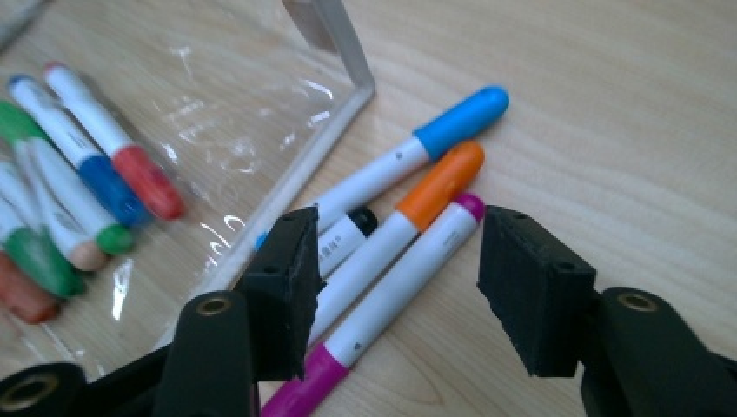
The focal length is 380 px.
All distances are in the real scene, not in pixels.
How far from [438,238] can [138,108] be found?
19.1 cm

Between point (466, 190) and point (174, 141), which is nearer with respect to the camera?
point (466, 190)

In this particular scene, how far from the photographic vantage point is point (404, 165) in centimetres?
17.1

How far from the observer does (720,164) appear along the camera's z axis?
0.163m

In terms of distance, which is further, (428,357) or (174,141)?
(174,141)

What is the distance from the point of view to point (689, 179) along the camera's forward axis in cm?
16.3

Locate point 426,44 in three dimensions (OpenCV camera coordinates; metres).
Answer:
(0.032, -0.089, 0.204)

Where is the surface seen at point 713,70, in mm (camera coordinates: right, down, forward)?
(161, -64, 175)

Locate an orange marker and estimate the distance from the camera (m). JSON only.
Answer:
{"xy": [426, 197], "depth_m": 0.163}

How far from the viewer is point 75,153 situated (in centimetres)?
19.7

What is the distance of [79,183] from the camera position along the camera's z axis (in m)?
0.195

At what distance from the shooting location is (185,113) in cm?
21.5

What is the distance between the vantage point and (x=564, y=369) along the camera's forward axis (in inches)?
2.98

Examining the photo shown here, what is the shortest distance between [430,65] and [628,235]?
0.407ft

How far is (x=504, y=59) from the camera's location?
0.637 feet

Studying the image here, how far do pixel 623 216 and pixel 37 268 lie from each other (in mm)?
275

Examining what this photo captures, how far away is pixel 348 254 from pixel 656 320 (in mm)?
116

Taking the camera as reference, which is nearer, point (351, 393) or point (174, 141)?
point (351, 393)

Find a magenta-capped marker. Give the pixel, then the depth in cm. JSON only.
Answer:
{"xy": [390, 294], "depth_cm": 15.5}
